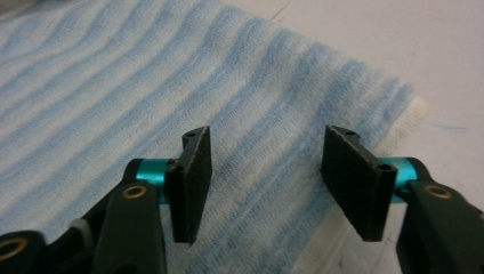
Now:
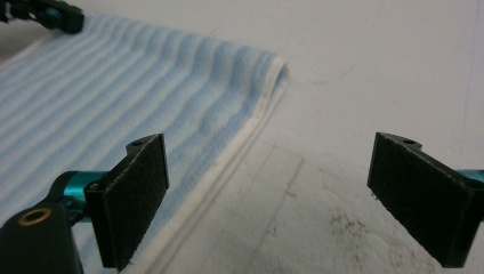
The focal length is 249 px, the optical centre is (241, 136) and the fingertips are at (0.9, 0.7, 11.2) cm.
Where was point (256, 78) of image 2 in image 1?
[373, 124]
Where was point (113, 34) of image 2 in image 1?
[129, 1]
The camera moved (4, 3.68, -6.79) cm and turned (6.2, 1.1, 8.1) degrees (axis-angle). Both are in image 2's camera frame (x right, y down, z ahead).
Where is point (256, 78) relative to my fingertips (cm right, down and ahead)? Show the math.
Match in image 1: (373, 124)
Lens distortion: small
Corrected for the turn = (373, 124) rotated by (-6.2, -1.1, -8.1) degrees = (365, 133)
Parallax in x = 365 - 256 = 109 px
Pixels from centre = 365 - 241 = 124 px
Depth = (focal length * move right - pixels from centre * move ahead) / parallax = (249 * 4 - 124 * (-6.79)) / 109 = (996 - (-841.96)) / 109 = 1837.96 / 109 = 16.9 cm
Right of the camera = (x - centre x) * depth / focal length = (256 - 241) * 16.9 / 249 = 1.0 cm
Down from the camera = (y - centre y) * depth / focal length = (78 - 136) * 16.9 / 249 = -3.9 cm
Offset = (right, down, depth) - fingertips = (1.0, -3.9, 16.9) - (0.9, 0.7, 11.2) = (0.1, -4.6, 5.7) cm
Is that point where the fingertips would close? no
